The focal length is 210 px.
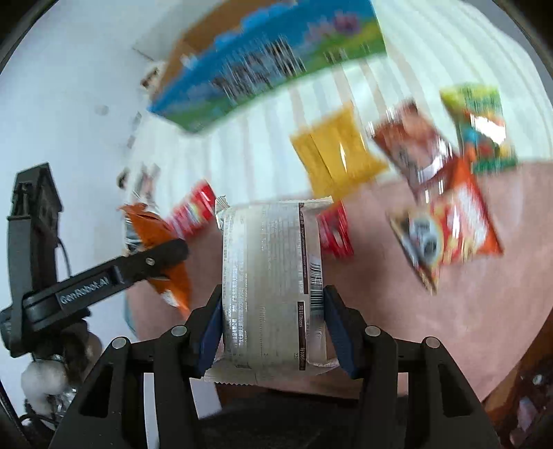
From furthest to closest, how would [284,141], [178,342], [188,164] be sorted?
1. [188,164]
2. [284,141]
3. [178,342]

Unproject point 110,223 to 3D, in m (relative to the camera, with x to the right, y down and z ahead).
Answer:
(-0.880, -0.047, 0.889)

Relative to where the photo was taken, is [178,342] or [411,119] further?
[411,119]

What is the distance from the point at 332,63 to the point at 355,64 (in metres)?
0.031

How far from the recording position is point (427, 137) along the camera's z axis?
0.157 m

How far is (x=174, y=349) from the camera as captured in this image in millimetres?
60

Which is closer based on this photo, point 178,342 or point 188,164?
point 178,342

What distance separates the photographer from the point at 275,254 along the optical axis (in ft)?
0.345

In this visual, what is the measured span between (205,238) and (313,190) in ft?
0.609

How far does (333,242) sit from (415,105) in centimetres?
17.9

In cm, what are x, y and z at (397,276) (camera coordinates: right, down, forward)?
(12.3, 4.4, 18.7)

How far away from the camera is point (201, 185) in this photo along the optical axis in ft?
1.051

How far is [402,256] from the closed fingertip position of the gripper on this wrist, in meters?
0.136

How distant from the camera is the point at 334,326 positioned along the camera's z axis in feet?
0.281

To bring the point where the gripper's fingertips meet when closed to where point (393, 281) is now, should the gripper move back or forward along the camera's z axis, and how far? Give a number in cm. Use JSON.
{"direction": "forward", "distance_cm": 6.0}

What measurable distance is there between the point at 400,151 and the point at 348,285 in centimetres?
15.0

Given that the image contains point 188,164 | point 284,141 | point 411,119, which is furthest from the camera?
point 188,164

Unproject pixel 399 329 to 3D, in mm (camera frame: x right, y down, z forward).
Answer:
(133, 104, 184)

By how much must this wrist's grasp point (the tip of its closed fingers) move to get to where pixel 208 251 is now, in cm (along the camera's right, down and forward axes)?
(-10.5, -0.8, 18.8)

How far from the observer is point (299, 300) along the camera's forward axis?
98mm

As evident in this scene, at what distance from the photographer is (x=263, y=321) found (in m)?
0.094

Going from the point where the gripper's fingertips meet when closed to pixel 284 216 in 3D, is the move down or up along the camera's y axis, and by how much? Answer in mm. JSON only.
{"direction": "up", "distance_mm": 45}

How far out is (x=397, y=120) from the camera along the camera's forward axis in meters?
0.174

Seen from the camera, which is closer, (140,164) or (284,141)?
(284,141)

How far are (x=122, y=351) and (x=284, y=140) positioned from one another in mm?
254

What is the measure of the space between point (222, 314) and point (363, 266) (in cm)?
15.8

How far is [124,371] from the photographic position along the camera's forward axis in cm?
4.5
